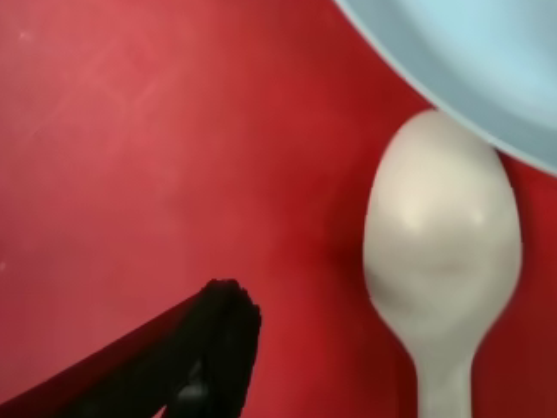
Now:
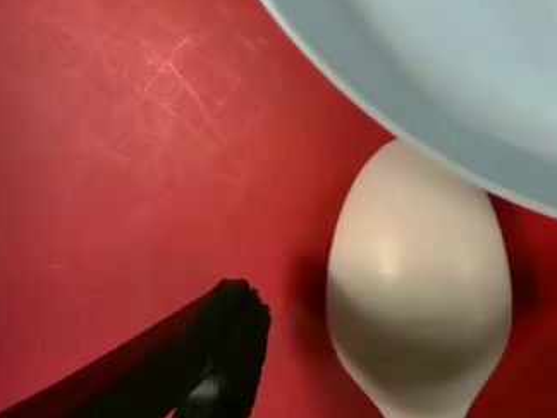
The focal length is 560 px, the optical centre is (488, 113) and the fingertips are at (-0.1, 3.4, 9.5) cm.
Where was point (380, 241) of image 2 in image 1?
[408, 201]
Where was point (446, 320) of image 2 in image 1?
[463, 265]
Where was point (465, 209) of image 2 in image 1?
[482, 171]
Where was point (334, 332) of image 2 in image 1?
[369, 281]
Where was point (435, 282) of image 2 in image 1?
[455, 234]
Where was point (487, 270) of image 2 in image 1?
[499, 224]
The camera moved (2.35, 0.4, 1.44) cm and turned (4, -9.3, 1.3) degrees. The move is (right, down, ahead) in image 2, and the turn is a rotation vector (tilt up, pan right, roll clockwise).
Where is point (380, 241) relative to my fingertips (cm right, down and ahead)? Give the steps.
In image 1: (408, 201)
Lens distortion: small
Without the rotation = (408, 201) rotated by (-4, 9.3, -1.3) degrees = (501, 241)
Parallax in x = 501 - 380 = 121 px
Pixels from centre = 501 - 488 = 13 px
Depth = (focal length · move right - pixels from centre · move ahead) / parallax = (560 · 2.35 - 13 · 1.44) / 121 = (1316 - 18.72) / 121 = 1297.28 / 121 = 10.7 cm
Right of the camera = (x - centre x) · depth / focal length = (380 - 488) · 10.7 / 560 = -2.1 cm
Down from the camera = (y - centre y) · depth / focal length = (241 - 113) · 10.7 / 560 = 2.4 cm
From the fingertips = (right, down, depth) - fingertips = (-2.1, 2.4, 10.7) - (-0.1, 3.4, 9.5) = (-2.0, -1.0, 1.2) cm
Between the fingers? maybe
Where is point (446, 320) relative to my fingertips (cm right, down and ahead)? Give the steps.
In image 1: (463, 265)
Lens distortion: small
Without the rotation = (463, 265) rotated by (-4, 9.3, -1.3) degrees = (559, 309)
Parallax in x = 559 - 446 = 113 px
Pixels from centre = 559 - 488 = 71 px
Depth = (focal length · move right - pixels from centre · move ahead) / parallax = (560 · 2.35 - 71 · 1.44) / 113 = (1316 - 102.24) / 113 = 1213.76 / 113 = 10.7 cm
Right of the camera = (x - centre x) · depth / focal length = (446 - 488) · 10.7 / 560 = -0.8 cm
Down from the camera = (y - centre y) · depth / focal length = (320 - 113) · 10.7 / 560 = 4.0 cm
From the fingertips = (right, down, depth) - fingertips = (-0.8, 4.0, 10.7) - (-0.1, 3.4, 9.5) = (-0.7, 0.6, 1.2) cm
Between the fingers? maybe
